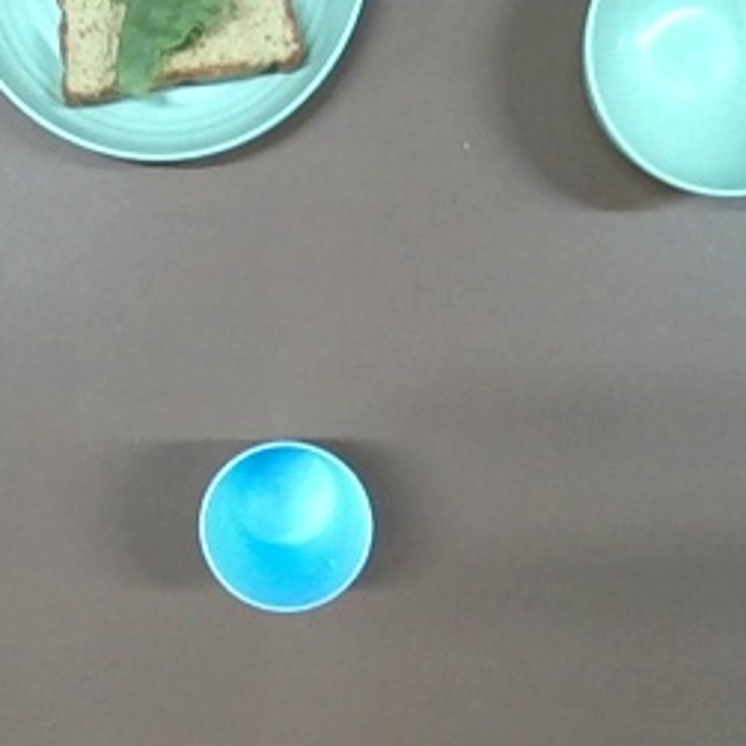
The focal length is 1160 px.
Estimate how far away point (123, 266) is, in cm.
58.2
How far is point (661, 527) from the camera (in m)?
0.595
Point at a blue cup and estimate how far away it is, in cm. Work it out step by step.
Location: (280, 512)
Opposite edges: (200, 526), (373, 526)
Size in pixels = 373 - 200 = 173 px
Physical size ≈ 8.4 cm
Distance = focal length * physical size / size in pixels = 1160 * 8.4 / 173 = 56.3 cm
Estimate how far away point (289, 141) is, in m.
0.571
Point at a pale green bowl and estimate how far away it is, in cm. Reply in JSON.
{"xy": [738, 37], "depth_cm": 55.0}
